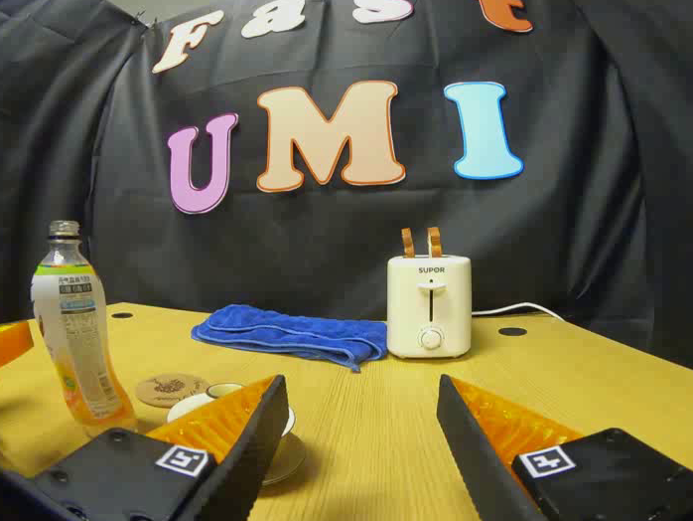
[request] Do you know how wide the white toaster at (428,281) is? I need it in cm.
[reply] 11.8
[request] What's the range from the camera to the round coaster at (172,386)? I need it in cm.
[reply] 28.0
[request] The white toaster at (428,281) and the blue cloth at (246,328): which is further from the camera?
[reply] blue cloth
